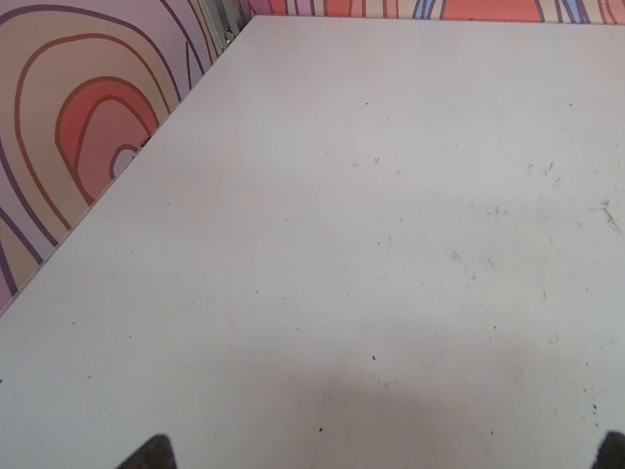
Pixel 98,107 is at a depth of 14.5 inches.
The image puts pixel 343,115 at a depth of 12.1 inches.
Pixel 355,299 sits 8.3 inches from the camera.
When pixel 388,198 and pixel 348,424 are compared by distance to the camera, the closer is pixel 348,424.
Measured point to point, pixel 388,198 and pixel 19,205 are 10.0 inches apart.
